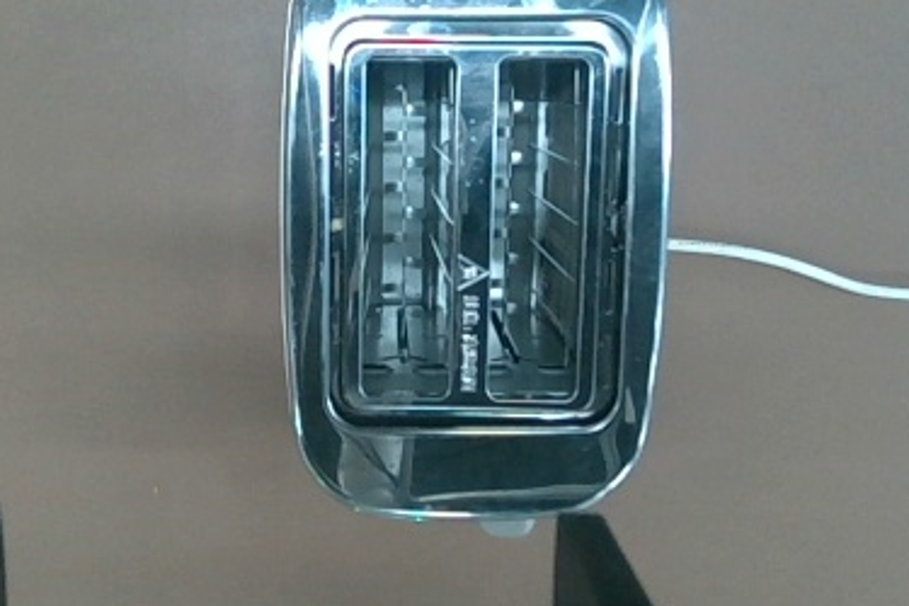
The distance separating the toaster seen at (481, 212) from the fingertips is 22.5 cm.
